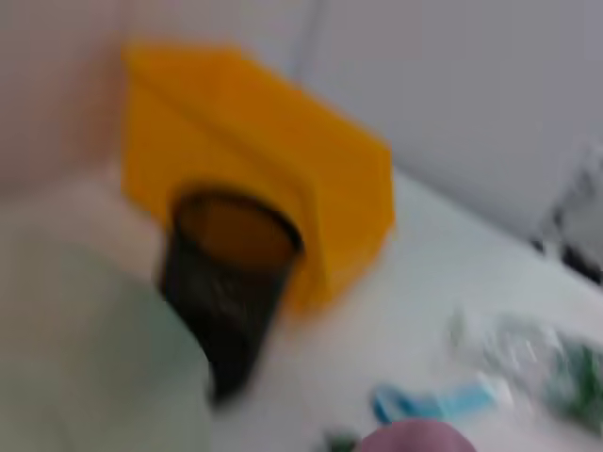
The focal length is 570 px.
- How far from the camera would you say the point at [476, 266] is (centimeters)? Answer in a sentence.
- The point at [476, 266] appears at a camera distance of 55.0 cm.
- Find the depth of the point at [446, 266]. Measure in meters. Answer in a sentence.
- The camera sees the point at [446, 266] at a depth of 0.534 m.
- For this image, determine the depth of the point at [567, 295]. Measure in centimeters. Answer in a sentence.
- The point at [567, 295] appears at a camera distance of 57.1 cm.
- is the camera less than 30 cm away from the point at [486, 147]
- Nope
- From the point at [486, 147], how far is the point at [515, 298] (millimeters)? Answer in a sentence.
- As the crow flies, the point at [486, 147] to the point at [515, 298] is 191 mm.
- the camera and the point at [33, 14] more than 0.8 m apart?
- Nope
